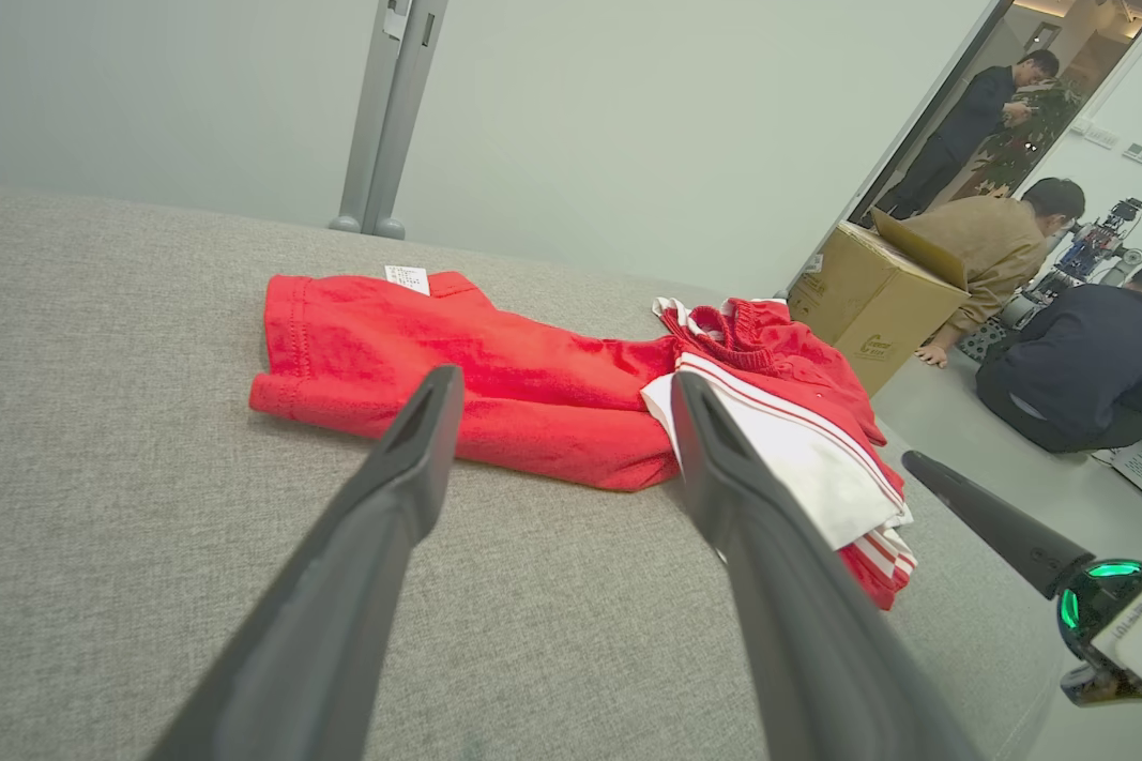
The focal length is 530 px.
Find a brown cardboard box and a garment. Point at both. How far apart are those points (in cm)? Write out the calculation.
Brown cardboard box: pixel (880, 297), depth ≈ 116.7 cm
Garment: pixel (1090, 363), depth ≈ 194.9 cm
Gap across the image ≈ 135.9 cm
Depth gap = 194.9 − 116.7 = 78.2 cm
Straight-line distance = √(gap across the image² + depth gap²) = √(135.9² + 78.2²) = 156.8 cm
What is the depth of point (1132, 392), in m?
1.978
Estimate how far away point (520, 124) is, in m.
0.755
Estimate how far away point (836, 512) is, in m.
0.318
